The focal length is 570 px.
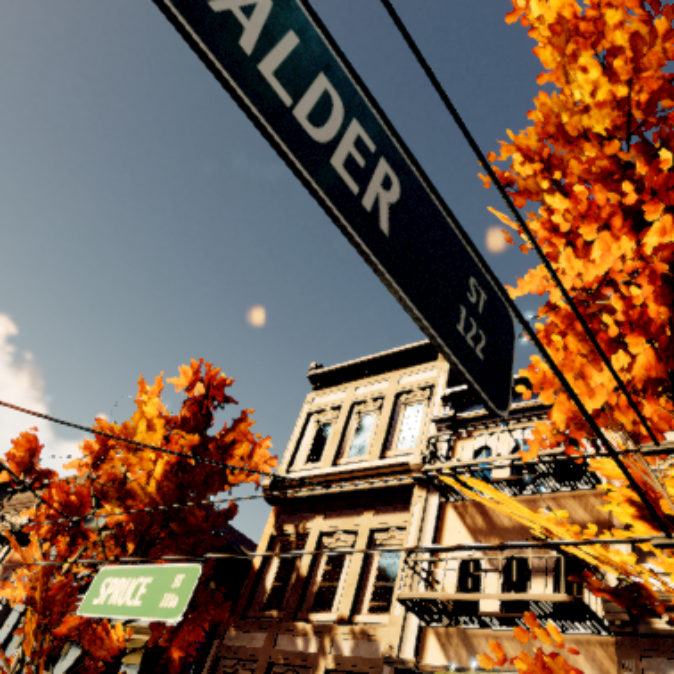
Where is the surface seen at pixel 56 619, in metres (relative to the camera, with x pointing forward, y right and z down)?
(11.23, -5.10, 5.08)

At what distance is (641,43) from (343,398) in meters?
13.7

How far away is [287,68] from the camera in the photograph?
135 centimetres

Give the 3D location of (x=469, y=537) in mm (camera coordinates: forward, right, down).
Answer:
(11955, 2741, 4007)

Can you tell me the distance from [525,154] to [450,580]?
8634 millimetres

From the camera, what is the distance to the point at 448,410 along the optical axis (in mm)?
14204

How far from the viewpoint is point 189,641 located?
1202cm

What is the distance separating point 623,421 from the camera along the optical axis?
5611 mm

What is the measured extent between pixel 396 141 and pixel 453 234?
0.36 m

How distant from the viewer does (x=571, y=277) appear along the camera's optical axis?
527 cm

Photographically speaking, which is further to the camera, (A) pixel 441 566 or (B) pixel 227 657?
(B) pixel 227 657

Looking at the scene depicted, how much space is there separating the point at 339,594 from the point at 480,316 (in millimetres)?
12958

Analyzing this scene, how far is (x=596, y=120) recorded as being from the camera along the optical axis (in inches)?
213

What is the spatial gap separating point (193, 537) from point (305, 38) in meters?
12.4

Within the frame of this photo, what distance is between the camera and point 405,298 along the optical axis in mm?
1509

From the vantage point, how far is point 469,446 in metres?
13.4

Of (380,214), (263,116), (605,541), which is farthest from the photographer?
(605,541)

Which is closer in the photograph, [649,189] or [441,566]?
[649,189]

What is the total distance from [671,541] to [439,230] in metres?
2.31

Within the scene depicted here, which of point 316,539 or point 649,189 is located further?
point 316,539

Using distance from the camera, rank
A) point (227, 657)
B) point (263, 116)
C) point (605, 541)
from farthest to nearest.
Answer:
1. point (227, 657)
2. point (605, 541)
3. point (263, 116)

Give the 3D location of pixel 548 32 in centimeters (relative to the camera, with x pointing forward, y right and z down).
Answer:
(523, 207, -298)

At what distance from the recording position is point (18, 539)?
79.2 ft
